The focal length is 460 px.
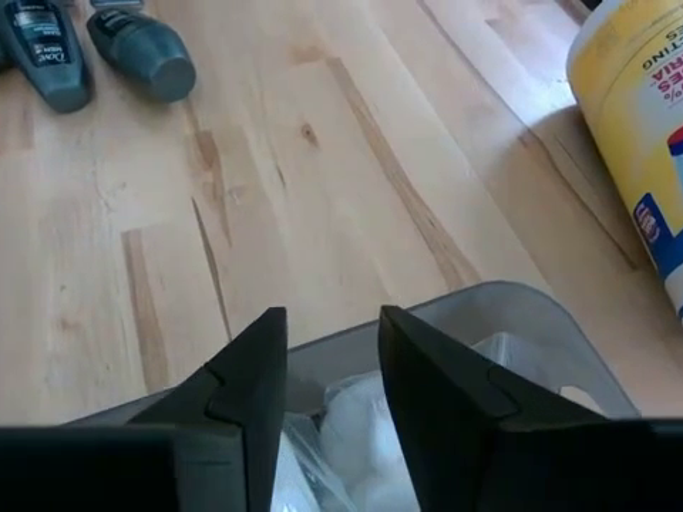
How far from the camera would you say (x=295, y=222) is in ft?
0.884

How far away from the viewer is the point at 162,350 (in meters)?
0.223

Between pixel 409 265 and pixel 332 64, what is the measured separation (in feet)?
0.566

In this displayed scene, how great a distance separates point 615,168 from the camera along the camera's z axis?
0.908 ft

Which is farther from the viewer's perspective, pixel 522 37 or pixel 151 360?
pixel 522 37

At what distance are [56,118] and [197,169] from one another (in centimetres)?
10.6

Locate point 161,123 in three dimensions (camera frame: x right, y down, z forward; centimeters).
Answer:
(-12.0, -8.8, 29.6)

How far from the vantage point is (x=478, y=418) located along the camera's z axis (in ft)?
0.206

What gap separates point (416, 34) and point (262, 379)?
36.6 centimetres

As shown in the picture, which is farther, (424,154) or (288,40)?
(288,40)

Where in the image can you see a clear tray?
(485, 320)

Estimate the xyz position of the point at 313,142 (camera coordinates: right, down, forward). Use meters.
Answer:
(-0.019, -0.074, 0.302)

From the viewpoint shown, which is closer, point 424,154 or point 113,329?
point 113,329

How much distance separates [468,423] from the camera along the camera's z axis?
0.065m

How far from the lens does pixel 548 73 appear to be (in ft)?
1.194

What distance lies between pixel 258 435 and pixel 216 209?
0.712 feet

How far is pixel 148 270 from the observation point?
0.243 m

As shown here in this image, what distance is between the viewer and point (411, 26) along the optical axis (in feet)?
1.234
